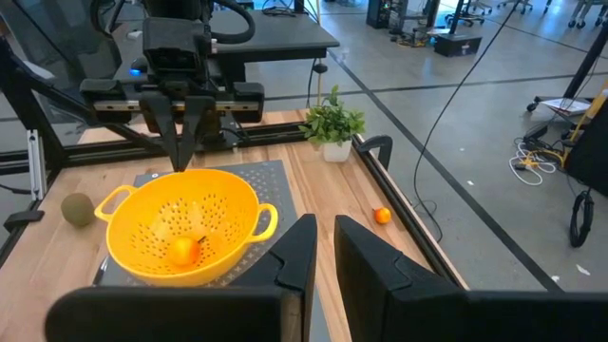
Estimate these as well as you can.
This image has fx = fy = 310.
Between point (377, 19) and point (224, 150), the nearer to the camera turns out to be point (224, 150).
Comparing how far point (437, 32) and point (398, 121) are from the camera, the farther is point (437, 32).
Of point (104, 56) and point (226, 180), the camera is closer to point (226, 180).
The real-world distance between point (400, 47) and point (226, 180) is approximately 4.61 m.
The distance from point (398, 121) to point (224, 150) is 2.21 m.
